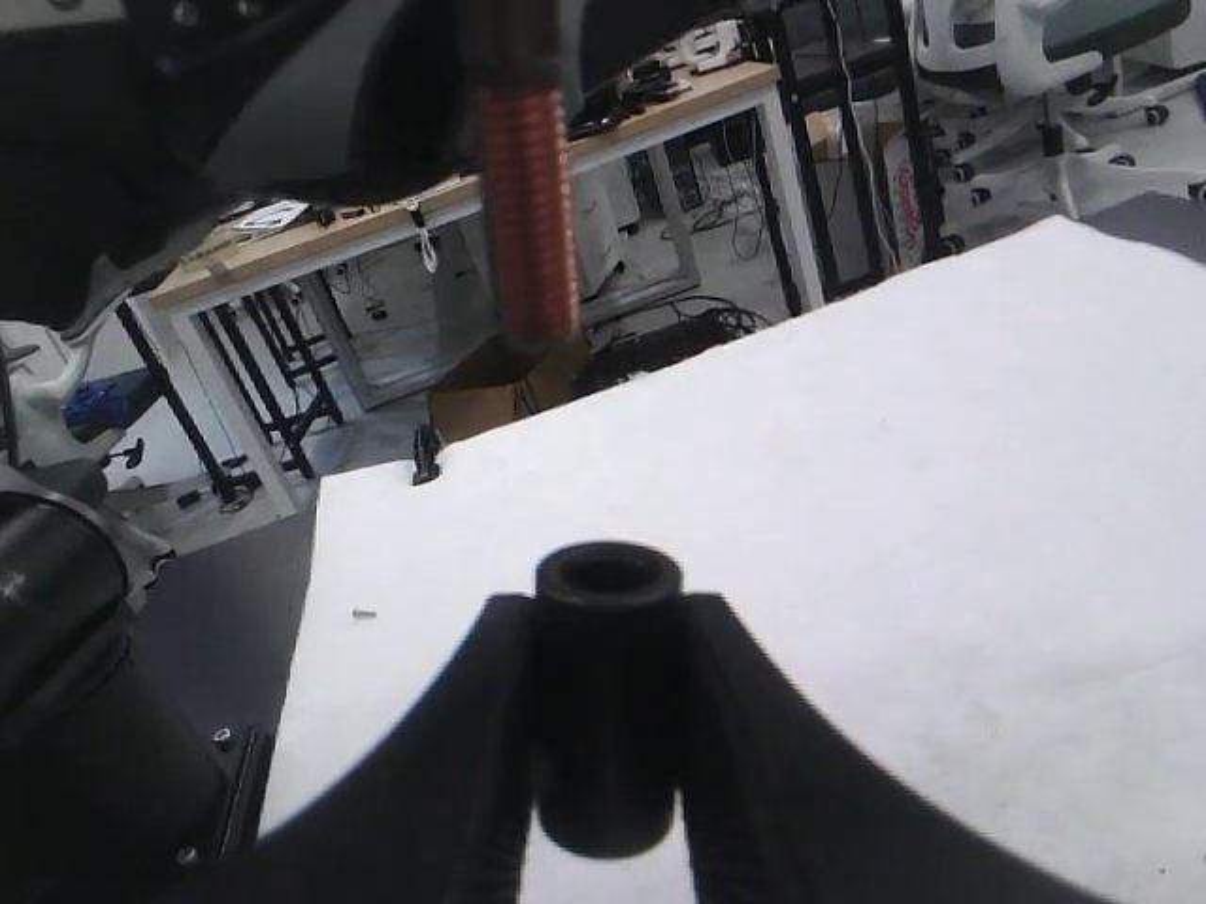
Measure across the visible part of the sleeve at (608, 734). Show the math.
Physical span ≈ 3.6 cm
Edges: (608, 541), (608, 857)
Apparent span = 857 − 541 = 316 px
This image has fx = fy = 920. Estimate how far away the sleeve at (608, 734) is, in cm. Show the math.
Depth = focal length × physical span ÷ apparent span = 920 × 3.6 ÷ 316 = 10.5 cm
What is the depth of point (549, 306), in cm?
10.4
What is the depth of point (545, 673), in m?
0.106
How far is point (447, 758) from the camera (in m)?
0.080
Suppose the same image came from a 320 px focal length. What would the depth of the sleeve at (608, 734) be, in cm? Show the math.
Depth = focal length × physical span ÷ apparent span = 320 × 3.6 ÷ 316 = 3.6 cm
